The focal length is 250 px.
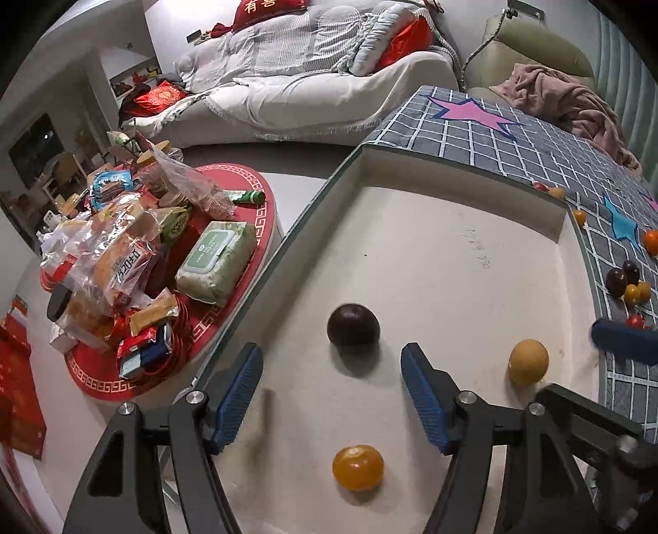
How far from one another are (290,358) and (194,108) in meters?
1.82

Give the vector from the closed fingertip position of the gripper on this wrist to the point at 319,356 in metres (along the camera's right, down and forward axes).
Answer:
(-0.007, 0.007, 0.007)

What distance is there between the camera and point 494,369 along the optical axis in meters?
0.12

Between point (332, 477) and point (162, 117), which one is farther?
point (162, 117)

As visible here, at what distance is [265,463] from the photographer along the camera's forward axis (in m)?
0.10

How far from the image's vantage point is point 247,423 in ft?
0.39

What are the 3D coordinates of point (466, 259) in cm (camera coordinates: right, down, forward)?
(9.6, -1.5, 16.3)

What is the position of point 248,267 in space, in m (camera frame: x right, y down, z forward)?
(-0.147, -0.024, 0.432)

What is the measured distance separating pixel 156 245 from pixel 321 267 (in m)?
0.37

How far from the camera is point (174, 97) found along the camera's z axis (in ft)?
4.89

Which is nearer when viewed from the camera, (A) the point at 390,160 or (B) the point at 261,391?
(B) the point at 261,391

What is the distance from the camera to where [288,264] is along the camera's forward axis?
0.15m

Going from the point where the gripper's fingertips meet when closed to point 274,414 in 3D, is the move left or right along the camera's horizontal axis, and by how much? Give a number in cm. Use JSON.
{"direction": "left", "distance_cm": 3.0}

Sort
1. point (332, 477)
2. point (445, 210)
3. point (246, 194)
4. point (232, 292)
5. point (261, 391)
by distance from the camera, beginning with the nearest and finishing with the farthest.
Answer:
point (332, 477) → point (261, 391) → point (445, 210) → point (232, 292) → point (246, 194)

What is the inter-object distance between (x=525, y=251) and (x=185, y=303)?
478 millimetres

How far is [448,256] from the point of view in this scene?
0.545ft

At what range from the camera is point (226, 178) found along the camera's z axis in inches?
25.77

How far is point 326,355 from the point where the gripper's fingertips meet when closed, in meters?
0.009

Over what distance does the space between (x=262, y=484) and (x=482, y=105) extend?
0.69 metres

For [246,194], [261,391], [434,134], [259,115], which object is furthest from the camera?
[259,115]

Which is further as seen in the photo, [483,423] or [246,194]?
[246,194]

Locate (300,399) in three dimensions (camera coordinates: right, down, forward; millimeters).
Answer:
(-17, 63, 124)

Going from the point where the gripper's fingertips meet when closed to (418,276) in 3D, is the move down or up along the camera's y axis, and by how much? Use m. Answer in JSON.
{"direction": "up", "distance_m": 0.038}

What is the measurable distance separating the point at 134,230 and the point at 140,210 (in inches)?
2.21

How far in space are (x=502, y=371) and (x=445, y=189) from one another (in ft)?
0.53

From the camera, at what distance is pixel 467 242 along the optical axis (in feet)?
0.56

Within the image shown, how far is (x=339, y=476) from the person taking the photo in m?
0.09
